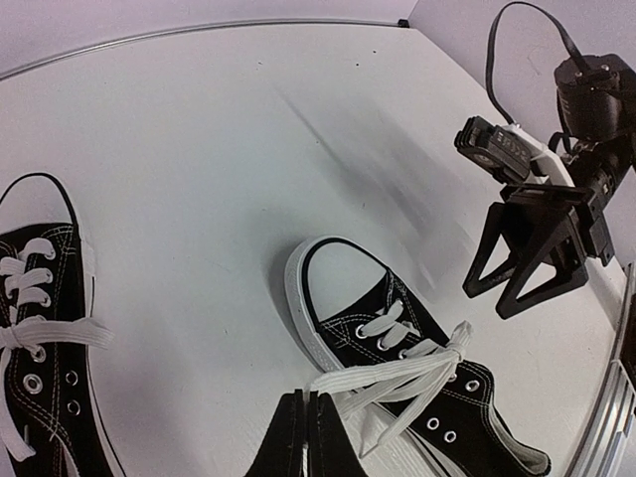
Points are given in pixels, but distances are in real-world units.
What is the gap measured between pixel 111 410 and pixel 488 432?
253mm

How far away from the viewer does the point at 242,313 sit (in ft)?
0.75

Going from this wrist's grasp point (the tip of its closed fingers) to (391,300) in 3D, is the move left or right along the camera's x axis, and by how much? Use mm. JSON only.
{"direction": "right", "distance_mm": 56}

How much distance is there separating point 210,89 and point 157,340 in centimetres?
26.2

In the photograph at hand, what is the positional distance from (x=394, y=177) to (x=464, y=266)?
120mm

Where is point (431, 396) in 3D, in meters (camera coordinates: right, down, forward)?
(0.077, 0.103, 0.188)

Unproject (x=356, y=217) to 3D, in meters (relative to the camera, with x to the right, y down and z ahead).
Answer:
(0.042, -0.014, 0.305)

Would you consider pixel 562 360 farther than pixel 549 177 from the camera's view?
Yes

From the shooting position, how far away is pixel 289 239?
27.1 centimetres

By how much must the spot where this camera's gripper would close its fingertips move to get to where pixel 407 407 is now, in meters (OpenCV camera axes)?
(0.063, 0.061, 0.098)

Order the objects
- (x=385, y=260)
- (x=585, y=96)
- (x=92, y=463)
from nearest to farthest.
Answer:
1. (x=92, y=463)
2. (x=585, y=96)
3. (x=385, y=260)

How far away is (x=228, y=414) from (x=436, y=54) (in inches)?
27.89

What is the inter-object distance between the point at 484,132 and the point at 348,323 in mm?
152

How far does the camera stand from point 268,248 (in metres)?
0.26

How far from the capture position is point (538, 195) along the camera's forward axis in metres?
0.22

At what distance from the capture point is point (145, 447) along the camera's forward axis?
0.16 meters

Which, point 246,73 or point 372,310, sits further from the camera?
point 246,73

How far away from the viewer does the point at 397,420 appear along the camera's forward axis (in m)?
0.20

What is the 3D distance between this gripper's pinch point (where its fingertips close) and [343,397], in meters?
0.11

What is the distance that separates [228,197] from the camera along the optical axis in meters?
0.27

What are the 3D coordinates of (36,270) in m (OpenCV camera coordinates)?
(-0.153, 0.022, 0.147)

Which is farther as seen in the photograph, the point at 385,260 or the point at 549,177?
the point at 385,260

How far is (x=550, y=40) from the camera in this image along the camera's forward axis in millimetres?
465

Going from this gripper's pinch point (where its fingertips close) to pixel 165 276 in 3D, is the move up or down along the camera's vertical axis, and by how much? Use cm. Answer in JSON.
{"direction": "up", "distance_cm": 2.0}

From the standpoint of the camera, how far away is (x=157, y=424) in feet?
0.57

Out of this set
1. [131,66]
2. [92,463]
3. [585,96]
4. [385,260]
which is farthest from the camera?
[131,66]
